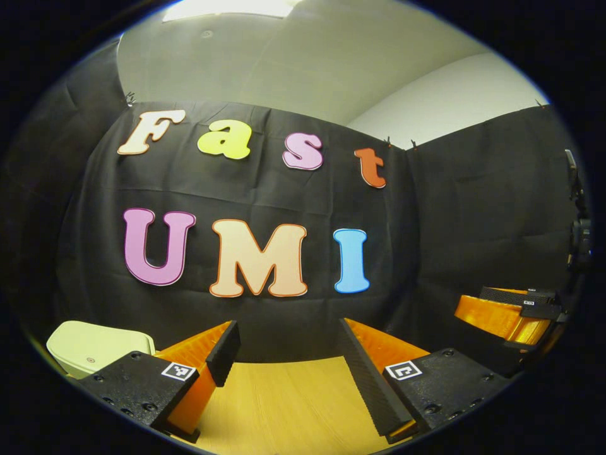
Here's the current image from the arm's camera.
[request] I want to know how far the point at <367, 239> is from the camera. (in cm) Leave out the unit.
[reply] 82
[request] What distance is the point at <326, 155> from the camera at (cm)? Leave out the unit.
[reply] 87
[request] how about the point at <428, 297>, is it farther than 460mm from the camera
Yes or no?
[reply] Yes.
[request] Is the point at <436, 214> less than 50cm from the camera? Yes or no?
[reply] No.
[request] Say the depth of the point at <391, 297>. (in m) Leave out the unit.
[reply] 0.75
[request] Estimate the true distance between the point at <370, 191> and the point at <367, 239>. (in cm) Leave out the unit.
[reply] 26
